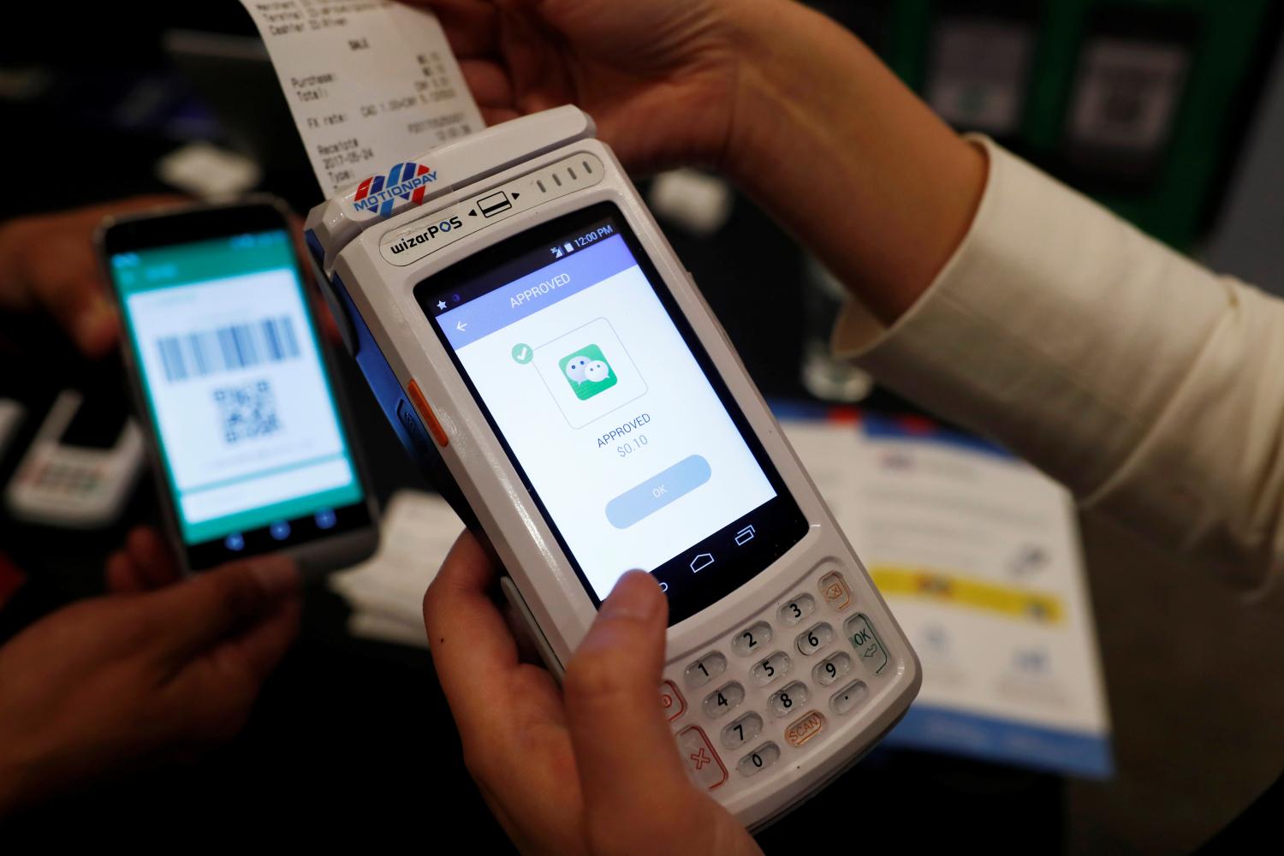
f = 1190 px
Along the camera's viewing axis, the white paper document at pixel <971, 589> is 27.5 inches out.
